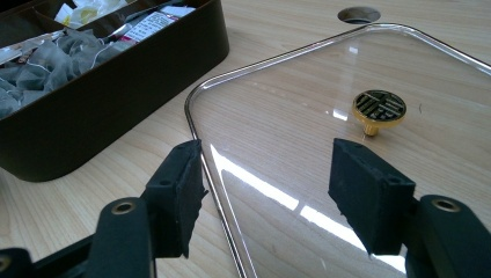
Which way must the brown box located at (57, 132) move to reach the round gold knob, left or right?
right
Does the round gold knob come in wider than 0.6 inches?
yes
